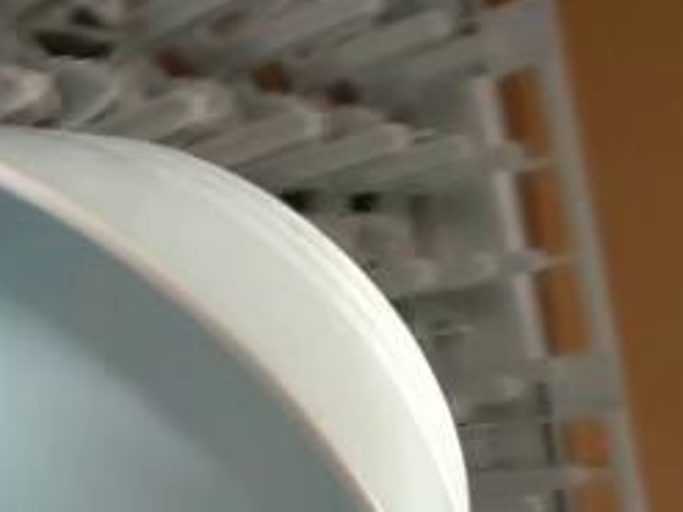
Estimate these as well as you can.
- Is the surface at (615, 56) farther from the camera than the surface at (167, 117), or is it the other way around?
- The surface at (615, 56), by depth.
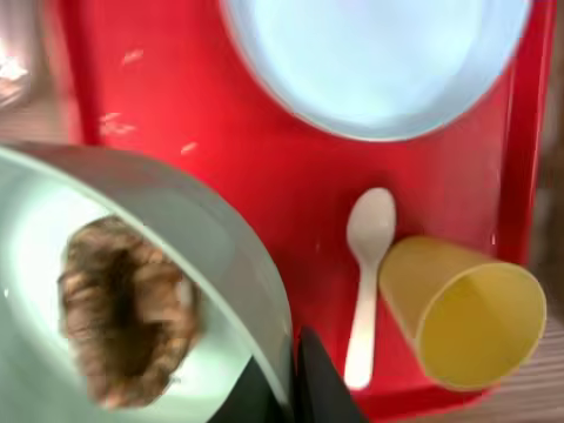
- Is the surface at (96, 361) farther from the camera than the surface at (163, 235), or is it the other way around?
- The surface at (96, 361), by depth.
